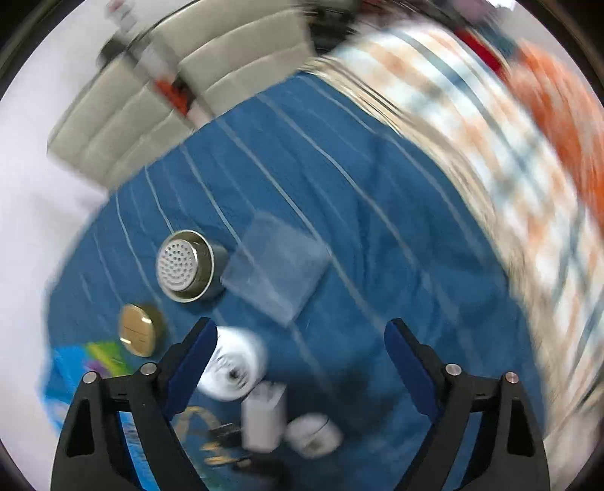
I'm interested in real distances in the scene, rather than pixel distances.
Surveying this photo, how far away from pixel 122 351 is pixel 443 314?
39.6 centimetres

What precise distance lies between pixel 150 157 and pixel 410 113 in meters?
0.823

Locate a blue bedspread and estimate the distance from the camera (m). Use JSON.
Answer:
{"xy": [377, 211], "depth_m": 0.216}

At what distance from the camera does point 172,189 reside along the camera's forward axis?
0.265 metres

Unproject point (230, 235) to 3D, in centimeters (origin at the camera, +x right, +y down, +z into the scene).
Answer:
(-7.3, -2.3, 24.2)

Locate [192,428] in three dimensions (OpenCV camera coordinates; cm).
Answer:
(-13.2, 21.4, 20.8)

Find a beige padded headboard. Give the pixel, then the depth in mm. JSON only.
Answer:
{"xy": [139, 104], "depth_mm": 475}

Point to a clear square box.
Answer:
[275,266]

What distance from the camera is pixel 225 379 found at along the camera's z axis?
17.9 cm

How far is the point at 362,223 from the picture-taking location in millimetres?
219

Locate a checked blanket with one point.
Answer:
(509,159)

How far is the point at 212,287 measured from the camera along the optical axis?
21.9 cm

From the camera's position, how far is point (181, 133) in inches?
26.05

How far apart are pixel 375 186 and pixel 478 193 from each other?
0.123m

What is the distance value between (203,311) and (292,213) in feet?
0.463

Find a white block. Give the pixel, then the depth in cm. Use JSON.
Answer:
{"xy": [264, 415], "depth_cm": 16.8}

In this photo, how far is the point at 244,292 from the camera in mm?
228

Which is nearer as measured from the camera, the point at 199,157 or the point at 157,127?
the point at 199,157

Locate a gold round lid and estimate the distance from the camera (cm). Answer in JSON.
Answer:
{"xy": [136, 329], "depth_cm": 22.0}

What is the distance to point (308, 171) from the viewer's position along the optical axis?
0.794 feet

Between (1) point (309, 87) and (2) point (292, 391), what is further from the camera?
(1) point (309, 87)

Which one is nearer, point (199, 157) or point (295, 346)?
point (295, 346)

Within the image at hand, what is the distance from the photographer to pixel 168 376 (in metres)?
0.061
